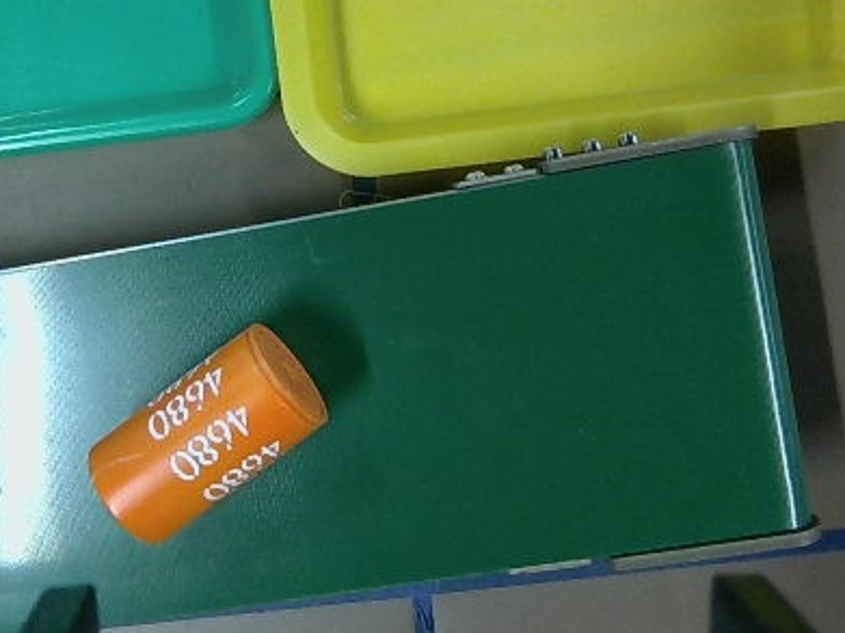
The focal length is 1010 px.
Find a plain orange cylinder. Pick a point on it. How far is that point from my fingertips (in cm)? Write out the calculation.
Where the fingertips would meet: at (398, 603), depth ≈ 16.0 cm
Plain orange cylinder: at (245, 405), depth ≈ 36.3 cm
Forward = object depth − fingertip depth = 36.3 − 16.0 = 20.3 cm
Right of the fingertips ≈ -4.0 cm
Down from the fingertips ≈ 0.1 cm
Straight-line distance = √(forward² + right² + down²) = √(20.3² + (-4.0)² + 0.1²) = 20.7 cm
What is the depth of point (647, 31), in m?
0.443
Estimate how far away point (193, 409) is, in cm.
37.1
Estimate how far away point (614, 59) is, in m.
0.445
